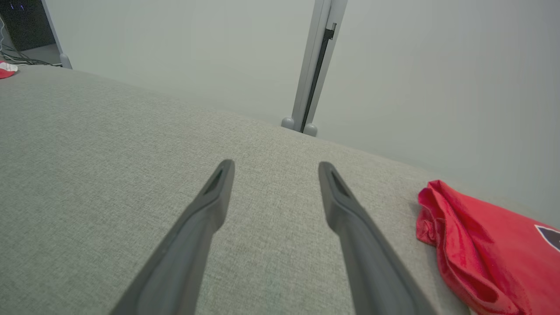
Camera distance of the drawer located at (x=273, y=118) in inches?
Not in view.

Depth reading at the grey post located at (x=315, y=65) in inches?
21.7

